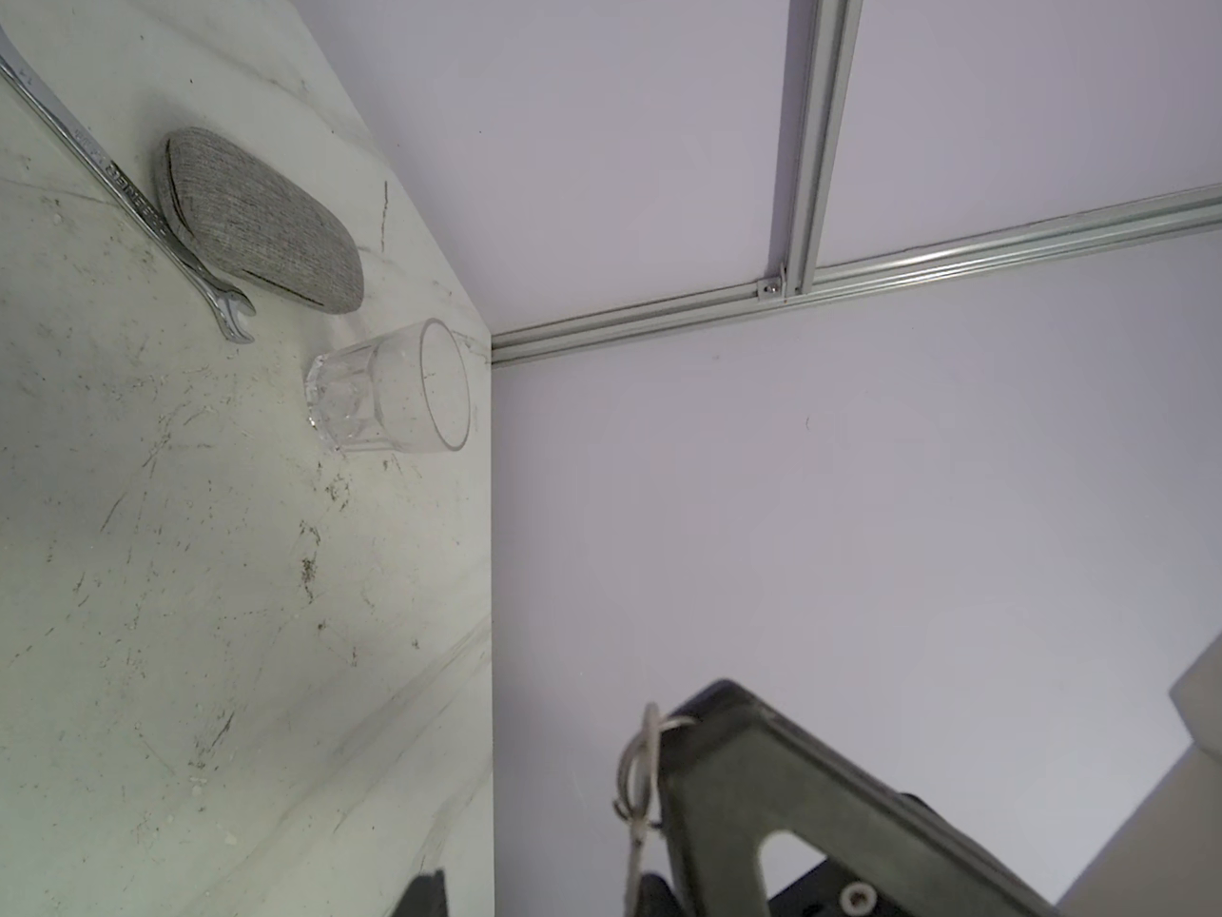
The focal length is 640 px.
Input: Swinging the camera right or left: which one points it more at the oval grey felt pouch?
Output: Left
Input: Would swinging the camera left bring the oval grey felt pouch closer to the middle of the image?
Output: Yes
